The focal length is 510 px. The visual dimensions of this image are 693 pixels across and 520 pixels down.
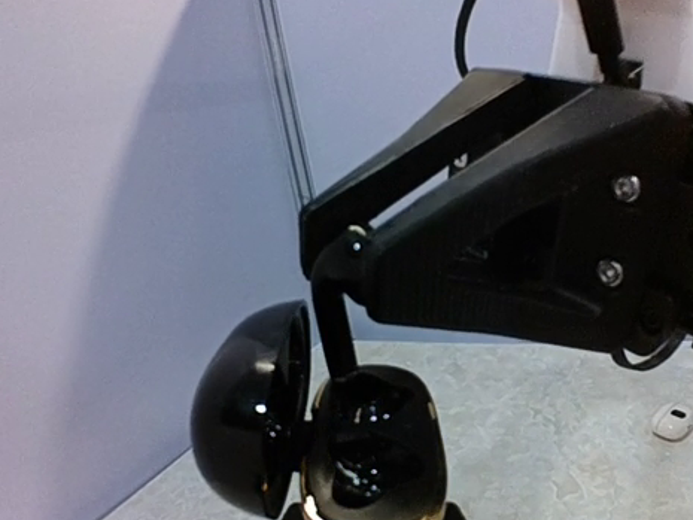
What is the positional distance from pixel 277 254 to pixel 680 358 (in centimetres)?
69.6

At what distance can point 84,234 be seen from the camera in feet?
1.936

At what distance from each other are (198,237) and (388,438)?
71.9 centimetres

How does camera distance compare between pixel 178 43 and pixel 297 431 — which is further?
pixel 178 43

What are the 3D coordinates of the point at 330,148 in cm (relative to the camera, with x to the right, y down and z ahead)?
(-3.1, -20.9, 93.7)

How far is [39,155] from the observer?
0.535m

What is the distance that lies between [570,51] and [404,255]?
9.8 centimetres

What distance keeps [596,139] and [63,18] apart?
2.261 ft

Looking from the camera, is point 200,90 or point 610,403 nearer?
point 610,403

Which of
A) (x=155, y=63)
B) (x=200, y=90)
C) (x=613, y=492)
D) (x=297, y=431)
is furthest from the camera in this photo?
(x=200, y=90)

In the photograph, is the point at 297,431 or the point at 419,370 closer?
the point at 297,431

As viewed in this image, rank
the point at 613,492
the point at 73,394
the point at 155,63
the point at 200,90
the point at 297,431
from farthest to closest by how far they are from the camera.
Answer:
the point at 200,90 → the point at 155,63 → the point at 73,394 → the point at 613,492 → the point at 297,431

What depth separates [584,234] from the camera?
0.355 feet

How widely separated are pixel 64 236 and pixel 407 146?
0.582m

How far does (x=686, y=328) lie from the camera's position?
4.51 inches

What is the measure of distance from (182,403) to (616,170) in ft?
2.371

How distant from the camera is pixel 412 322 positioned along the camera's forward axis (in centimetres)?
9.2

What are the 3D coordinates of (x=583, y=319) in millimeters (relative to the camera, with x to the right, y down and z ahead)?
(55, 14, 109)

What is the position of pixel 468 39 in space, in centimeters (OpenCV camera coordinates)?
(19.2, -35.2, 74.0)

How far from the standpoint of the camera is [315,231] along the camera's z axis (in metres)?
0.102

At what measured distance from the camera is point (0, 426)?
0.469 metres

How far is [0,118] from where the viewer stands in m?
0.487

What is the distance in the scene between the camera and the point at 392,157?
10.9cm
